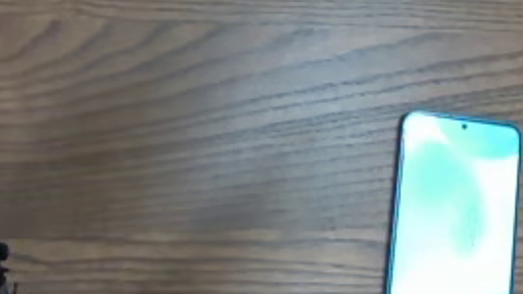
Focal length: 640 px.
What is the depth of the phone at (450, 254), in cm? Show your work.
Physical span ≈ 7.5 cm
Endpoints: (391, 251), (515, 259)
Apparent span = √((515 − 391)² + (259 − 251)²) = 124 px
Distance = focal length × physical span / apparent span = 640 × 7.5 / 124 = 38.7 cm
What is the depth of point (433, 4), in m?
0.405
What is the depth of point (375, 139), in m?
0.386
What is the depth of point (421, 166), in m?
0.379
